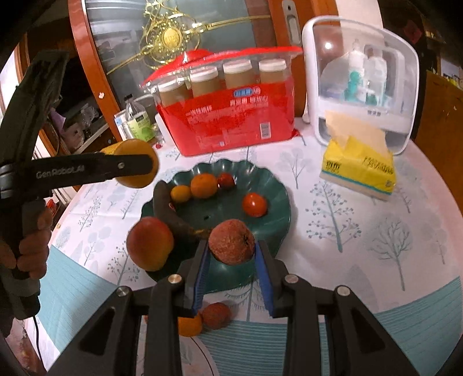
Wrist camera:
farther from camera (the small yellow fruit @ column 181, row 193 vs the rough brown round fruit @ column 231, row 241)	small yellow fruit
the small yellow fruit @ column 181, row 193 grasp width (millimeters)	36
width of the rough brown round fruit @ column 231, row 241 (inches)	1.1
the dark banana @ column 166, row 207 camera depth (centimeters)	26.2
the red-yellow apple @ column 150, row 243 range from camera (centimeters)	18.5
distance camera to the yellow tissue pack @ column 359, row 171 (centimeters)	22.1
